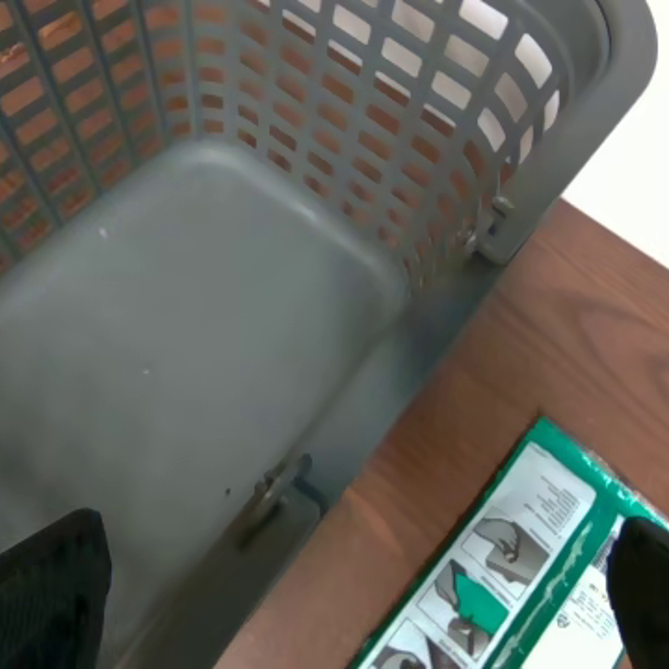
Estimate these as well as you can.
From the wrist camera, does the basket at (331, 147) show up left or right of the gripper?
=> left
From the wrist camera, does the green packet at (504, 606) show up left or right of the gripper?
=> right
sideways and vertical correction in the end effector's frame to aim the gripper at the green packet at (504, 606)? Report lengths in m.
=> 0.093 m right, 0.262 m down
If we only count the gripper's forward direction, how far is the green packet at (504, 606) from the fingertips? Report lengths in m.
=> 0.206 m
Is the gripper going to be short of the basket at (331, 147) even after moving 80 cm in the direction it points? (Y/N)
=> N
